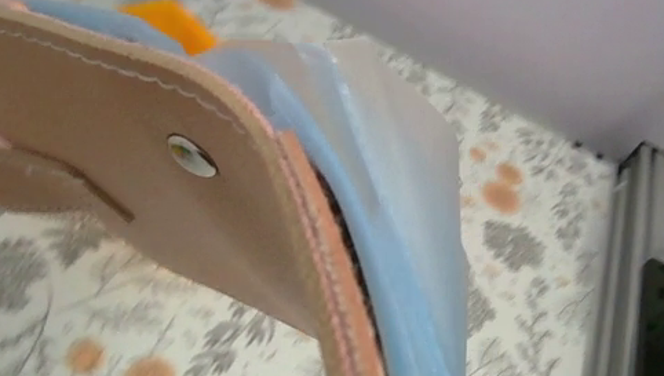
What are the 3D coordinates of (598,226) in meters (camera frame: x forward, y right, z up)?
(0.571, 0.270, -0.039)

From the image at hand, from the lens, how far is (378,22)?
76.2 cm

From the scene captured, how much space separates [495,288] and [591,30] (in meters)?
0.354

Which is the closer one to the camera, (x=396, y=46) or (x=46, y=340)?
(x=46, y=340)

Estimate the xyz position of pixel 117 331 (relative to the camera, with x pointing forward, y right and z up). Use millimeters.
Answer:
(381, -129, -88)

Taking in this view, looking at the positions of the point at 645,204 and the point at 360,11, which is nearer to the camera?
the point at 645,204

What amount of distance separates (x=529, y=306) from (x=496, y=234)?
0.076 m

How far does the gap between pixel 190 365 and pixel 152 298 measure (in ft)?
0.178

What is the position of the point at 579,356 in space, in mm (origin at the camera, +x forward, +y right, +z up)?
(453, 200, -136)

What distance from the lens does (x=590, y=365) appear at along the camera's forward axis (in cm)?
44.9

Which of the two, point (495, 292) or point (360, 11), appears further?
point (360, 11)

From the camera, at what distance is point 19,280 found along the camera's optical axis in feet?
1.280

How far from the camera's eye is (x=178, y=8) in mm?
496

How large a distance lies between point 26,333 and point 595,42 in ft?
2.017

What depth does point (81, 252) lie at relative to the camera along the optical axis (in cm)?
41.4

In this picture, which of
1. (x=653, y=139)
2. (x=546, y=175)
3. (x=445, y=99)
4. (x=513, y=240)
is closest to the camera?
(x=513, y=240)

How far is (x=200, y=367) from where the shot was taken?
377 millimetres

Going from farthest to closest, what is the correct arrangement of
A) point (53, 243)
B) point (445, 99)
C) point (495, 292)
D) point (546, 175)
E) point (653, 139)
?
1. point (653, 139)
2. point (445, 99)
3. point (546, 175)
4. point (495, 292)
5. point (53, 243)

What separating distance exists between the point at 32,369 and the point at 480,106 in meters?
0.492

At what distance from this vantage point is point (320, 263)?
0.061m

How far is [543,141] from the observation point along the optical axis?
647mm

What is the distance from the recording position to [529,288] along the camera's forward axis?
49.0cm

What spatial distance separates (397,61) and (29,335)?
0.460 metres
